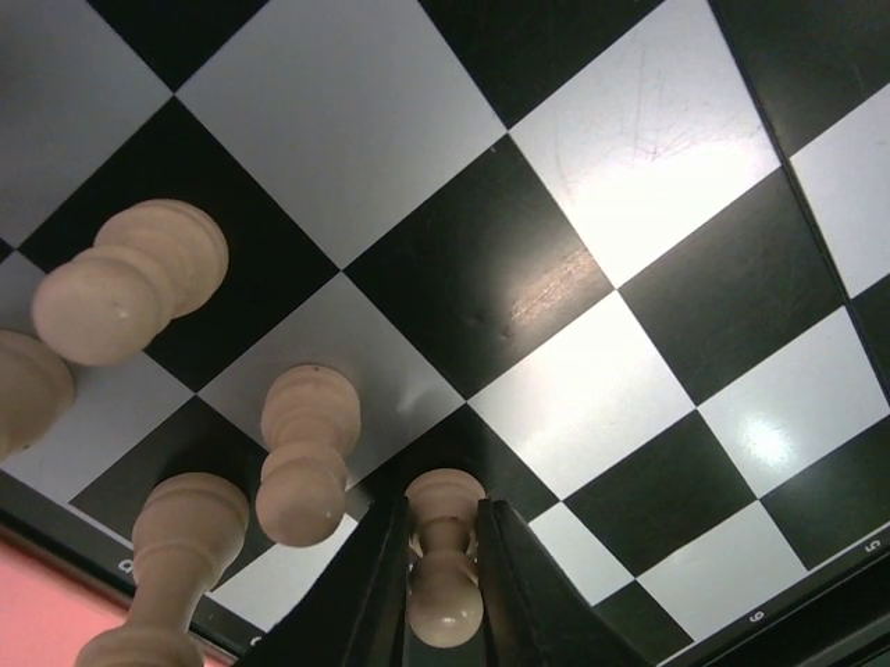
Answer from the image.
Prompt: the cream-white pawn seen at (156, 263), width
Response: 1.1 cm

